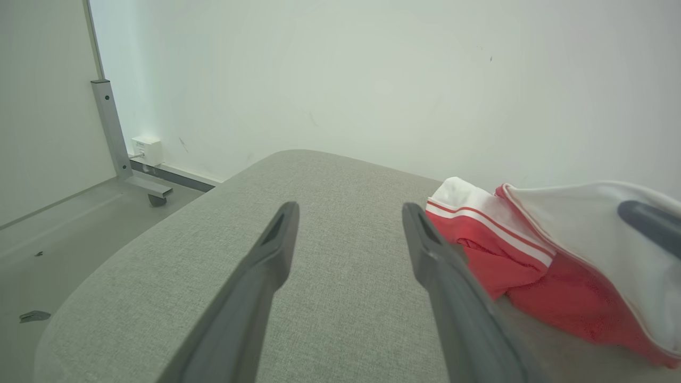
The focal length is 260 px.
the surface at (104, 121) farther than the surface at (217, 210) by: 391 mm.
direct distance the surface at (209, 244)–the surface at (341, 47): 539 mm.
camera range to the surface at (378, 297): 247 mm.
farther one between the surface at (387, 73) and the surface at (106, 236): The surface at (106, 236).
